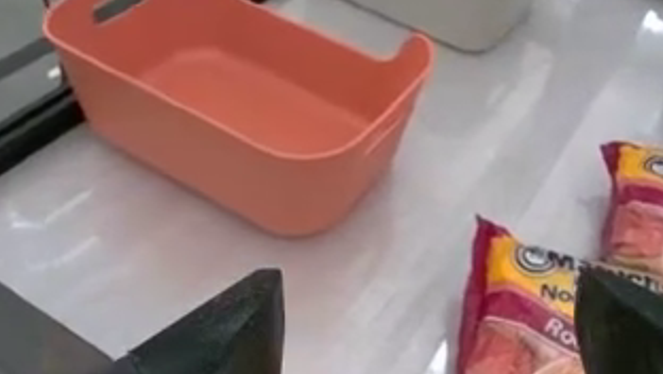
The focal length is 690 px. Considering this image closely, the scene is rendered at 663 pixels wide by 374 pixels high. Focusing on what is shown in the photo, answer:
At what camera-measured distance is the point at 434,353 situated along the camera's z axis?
1.152 ft

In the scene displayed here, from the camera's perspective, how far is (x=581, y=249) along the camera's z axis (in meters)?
0.408

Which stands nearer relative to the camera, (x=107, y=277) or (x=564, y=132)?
(x=107, y=277)

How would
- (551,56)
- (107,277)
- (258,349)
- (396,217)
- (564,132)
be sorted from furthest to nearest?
(551,56) > (564,132) > (396,217) > (107,277) > (258,349)

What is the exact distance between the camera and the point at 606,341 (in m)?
0.094

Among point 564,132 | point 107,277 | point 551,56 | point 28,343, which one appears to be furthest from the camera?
point 551,56

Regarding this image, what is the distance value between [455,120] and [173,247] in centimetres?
21.8

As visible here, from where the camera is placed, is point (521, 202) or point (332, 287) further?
point (521, 202)

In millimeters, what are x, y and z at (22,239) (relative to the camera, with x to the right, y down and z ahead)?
(-168, 29, 387)

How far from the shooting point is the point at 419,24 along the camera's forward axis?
560 mm

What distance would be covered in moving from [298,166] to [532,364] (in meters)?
0.143

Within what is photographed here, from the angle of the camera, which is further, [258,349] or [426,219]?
[426,219]

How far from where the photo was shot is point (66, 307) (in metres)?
0.358

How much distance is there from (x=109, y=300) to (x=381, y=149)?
166mm

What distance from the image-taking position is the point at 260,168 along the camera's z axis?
0.349m

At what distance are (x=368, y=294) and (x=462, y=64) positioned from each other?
0.783 ft

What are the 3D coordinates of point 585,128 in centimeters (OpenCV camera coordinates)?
(18.5, -4.3, 49.1)

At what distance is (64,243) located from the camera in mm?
387

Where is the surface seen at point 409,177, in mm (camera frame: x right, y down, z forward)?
(51, -6, 444)

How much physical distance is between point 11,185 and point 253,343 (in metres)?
0.371

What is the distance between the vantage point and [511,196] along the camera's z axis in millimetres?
437

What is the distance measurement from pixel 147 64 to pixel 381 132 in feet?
0.635

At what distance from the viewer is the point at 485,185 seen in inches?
17.42
